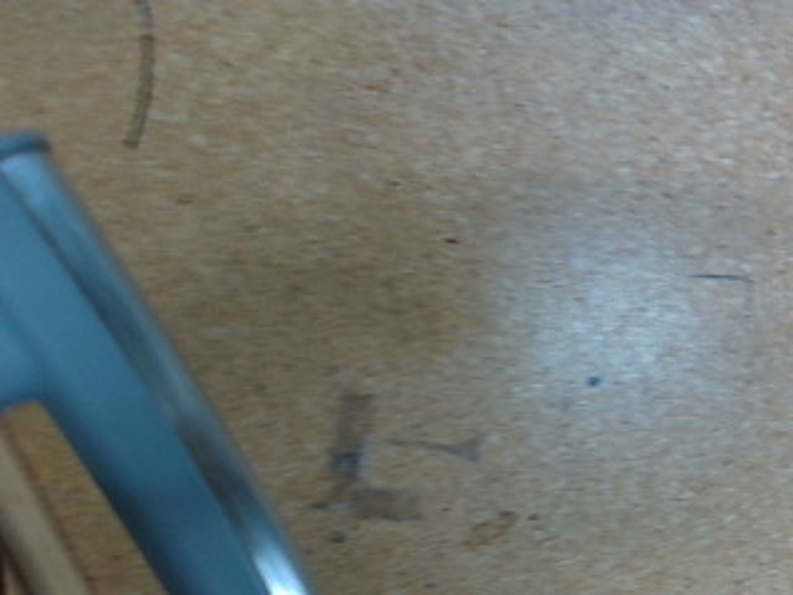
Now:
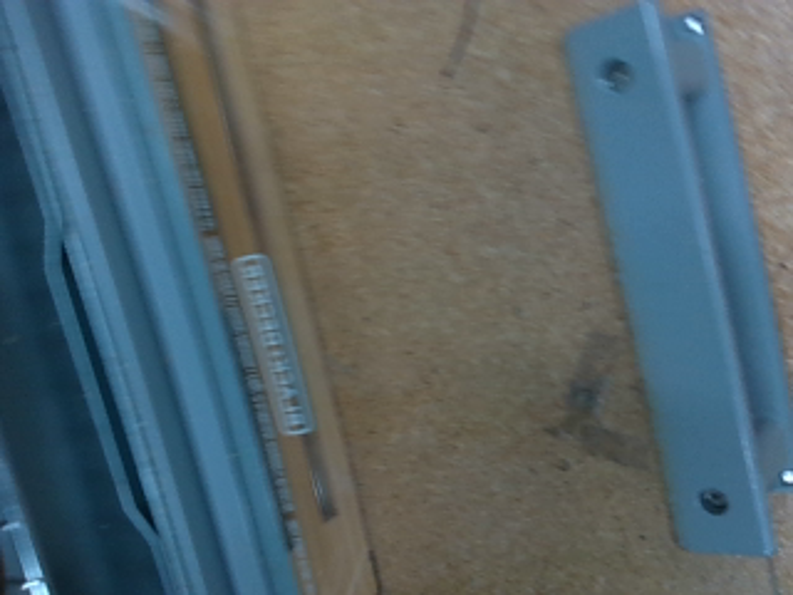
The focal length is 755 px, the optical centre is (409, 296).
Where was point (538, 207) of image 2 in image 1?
[264, 276]
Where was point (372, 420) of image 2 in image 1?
[112, 544]
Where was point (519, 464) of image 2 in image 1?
[292, 549]
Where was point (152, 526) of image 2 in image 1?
out of view
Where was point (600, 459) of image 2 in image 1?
[375, 521]
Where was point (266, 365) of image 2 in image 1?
out of view
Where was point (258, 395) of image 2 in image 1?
out of view
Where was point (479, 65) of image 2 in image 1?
[167, 132]
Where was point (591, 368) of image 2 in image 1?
[349, 431]
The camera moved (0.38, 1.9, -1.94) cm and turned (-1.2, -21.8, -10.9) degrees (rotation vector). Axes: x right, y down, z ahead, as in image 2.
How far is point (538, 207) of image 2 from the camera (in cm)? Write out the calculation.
Same point in image 1: (264, 276)
Lens distortion: small
Without the rotation = (264, 276) rotated by (1.2, 21.8, 10.9) degrees = (561, 261)
Disparity in y = 261 − 207 = 54 px
Pixels from centre = 261 − 296 = -35 px
Depth = (focal length × move down − pixels from centre × move ahead) ÷ disparity = (755 × 1.9 − (-35) × (-1.94)) ÷ 54 = (1434.5 − 67.9) ÷ 54 = 1366.6 ÷ 54 = 25.3 cm
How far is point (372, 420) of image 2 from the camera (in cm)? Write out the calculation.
Same point in image 1: (112, 544)
Lens distortion: small
Without the rotation = (112, 544) rotated by (1.2, 21.8, 10.9) degrees = (377, 478)
Disparity in y = 478 − 420 = 58 px
Pixels from centre = 478 − 296 = 182 px
Depth = (focal length × move down − pixels from centre × move ahead) ÷ disparity = (755 × 1.9 − 182 × (-1.94)) ÷ 58 = (1434.5 − (-353.08)) ÷ 58 = 1787.58 ÷ 58 = 30.8 cm
